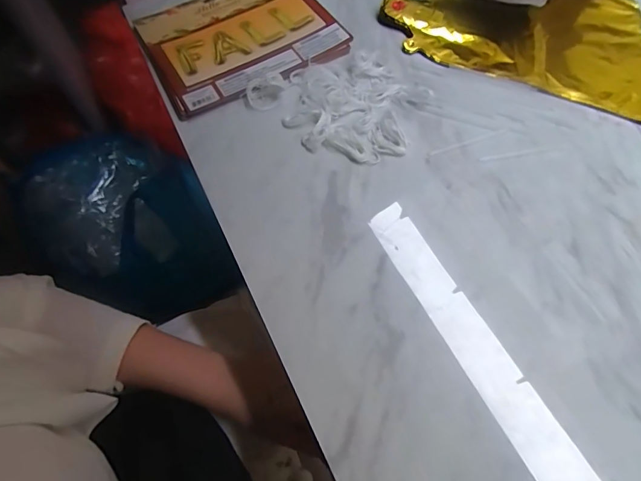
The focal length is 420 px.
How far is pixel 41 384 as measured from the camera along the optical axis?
1.004ft

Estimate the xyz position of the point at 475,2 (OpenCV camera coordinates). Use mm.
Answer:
(181, -280, 476)

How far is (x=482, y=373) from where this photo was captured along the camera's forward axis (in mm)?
304

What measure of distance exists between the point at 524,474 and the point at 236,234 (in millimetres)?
260

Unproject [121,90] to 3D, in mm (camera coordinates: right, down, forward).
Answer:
(-489, -371, 983)

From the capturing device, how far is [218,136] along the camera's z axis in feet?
1.32

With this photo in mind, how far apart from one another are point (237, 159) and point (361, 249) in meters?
0.15

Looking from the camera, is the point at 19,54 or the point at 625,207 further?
the point at 19,54

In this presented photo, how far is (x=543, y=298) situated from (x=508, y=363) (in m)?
0.06

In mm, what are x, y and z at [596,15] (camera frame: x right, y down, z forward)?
(306, -251, 456)

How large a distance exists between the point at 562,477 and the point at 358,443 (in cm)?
12.9

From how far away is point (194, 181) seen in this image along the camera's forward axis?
29.78 inches

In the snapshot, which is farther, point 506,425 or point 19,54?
point 19,54

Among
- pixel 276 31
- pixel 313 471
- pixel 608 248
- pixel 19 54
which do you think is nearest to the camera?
pixel 608 248

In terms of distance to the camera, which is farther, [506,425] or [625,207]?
[625,207]

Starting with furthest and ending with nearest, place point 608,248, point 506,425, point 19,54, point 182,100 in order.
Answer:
point 19,54
point 182,100
point 608,248
point 506,425

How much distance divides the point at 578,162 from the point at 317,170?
9.29 inches

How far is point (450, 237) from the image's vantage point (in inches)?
13.66

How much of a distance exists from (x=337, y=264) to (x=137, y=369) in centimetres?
22.6

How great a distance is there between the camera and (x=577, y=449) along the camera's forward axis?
0.28m

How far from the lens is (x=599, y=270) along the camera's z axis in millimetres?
338

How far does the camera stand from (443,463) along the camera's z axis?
0.917ft

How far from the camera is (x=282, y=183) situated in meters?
0.38
